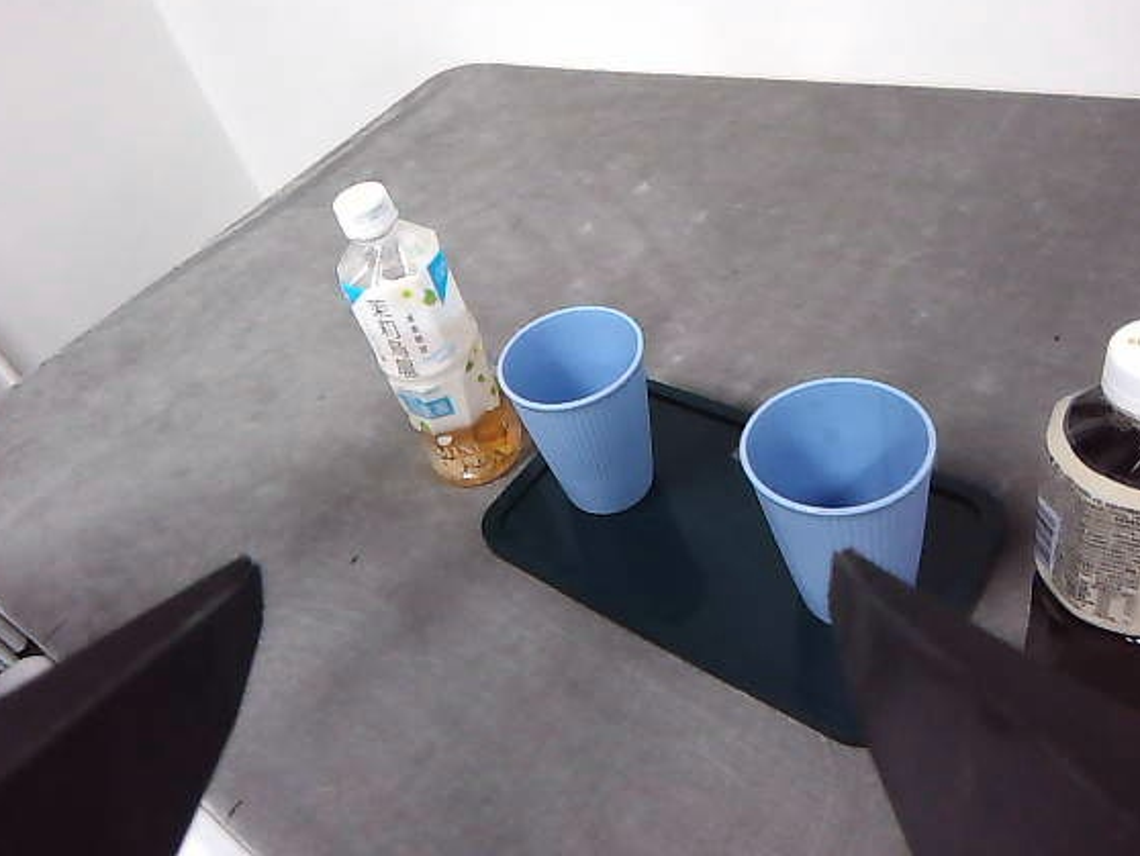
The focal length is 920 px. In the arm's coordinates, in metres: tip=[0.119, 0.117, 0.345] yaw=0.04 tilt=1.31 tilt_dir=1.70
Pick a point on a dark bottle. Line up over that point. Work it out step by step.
Dark bottle: pixel (1122, 511)
Going straight down, the gripper lands: below the picture
Offset right in the picture ≈ 0.137 m
Offset up in the picture ≈ 0.124 m
Picture right, in the arm's axes = (cos(yaw), sin(yaw)) = (cos(0.04), sin(0.04)) = (0.999, 0.040)
Picture up, in the arm's axes = (-sin(yaw), cos(yaw)) = (-0.040, 0.999)
Move = offset right × picture right + offset up × picture up = 0.137 × (0.999, 0.040) + 0.124 × (-0.040, 0.999) = (0.132, 0.129) m
New position = tip + move = (0.119, 0.117) + (0.132, 0.129) = (0.251, 0.246) m
Distance to move = √(0.132² + 0.129²) = 0.185 m
Lined up to begin with (within 0.02 m)? 0.185 ≥ 0.02, so no
